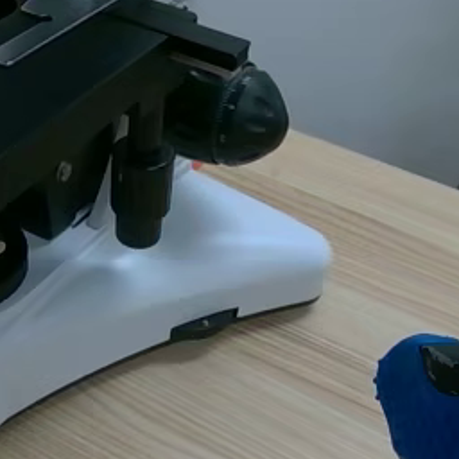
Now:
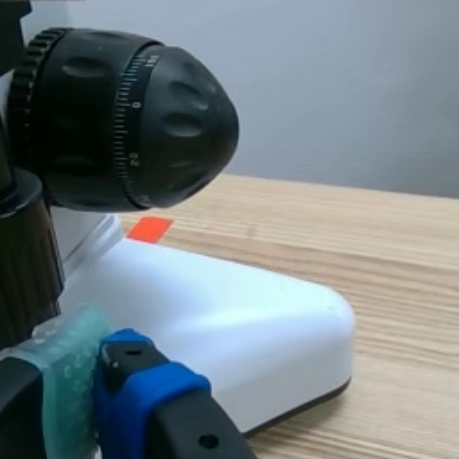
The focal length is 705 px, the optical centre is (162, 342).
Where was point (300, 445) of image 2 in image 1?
[278, 331]
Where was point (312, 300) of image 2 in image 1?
[307, 239]
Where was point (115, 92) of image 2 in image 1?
[221, 97]
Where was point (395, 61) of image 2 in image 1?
[435, 16]
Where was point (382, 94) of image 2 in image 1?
[416, 44]
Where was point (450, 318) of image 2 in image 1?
[398, 269]
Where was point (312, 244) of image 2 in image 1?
[317, 193]
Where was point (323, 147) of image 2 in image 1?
[350, 82]
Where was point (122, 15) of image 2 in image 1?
out of view
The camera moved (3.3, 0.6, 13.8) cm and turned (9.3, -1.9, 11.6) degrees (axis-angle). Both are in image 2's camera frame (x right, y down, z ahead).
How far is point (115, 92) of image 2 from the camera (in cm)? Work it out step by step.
Same point in image 1: (221, 97)
Lens distortion: small
Without the rotation = (221, 97) rotated by (-9.3, 1.9, -11.6) degrees = (204, 210)
Disparity in y = 210 - 92 = 118 px
Pixels from centre = 210 - 342 = -132 px
Depth = (focal length * move down - pixels from centre * move ahead) / disparity = (705 * 0.6 - (-132) * 13.8) / 118 = (423 - (-1821.6)) / 118 = 2244.6 / 118 = 19.0 cm
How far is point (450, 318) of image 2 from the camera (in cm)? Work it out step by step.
Same point in image 1: (398, 269)
Lens distortion: small
Without the rotation = (398, 269) rotated by (-9.3, 1.9, -11.6) degrees = (414, 334)
Disparity in x = 414 - 450 = -36 px
Pixels from centre = 414 - 162 = 252 px
Depth = (focal length * move right - pixels from centre * move ahead) / disparity = (705 * 3.3 - 252 * 13.8) / (-36) = (2326.5 - 3477.6) / (-36) = -1151.1 / (-36) = 32.0 cm
